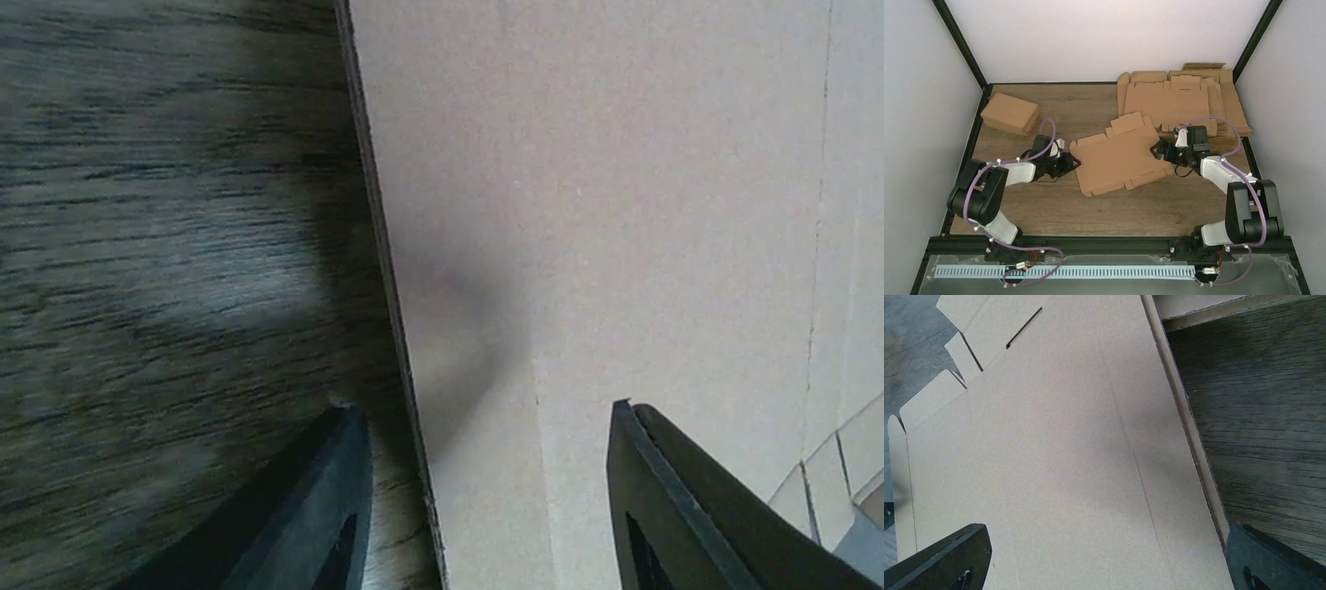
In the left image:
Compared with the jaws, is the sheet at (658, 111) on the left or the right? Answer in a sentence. Compared with the jaws, the sheet at (658, 111) is off to the right.
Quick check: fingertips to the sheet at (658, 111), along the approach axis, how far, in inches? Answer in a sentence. Ignoring sideways offset, the sheet at (658, 111) is ahead of the fingertips along the gripper's pointing direction by 2.2 in.
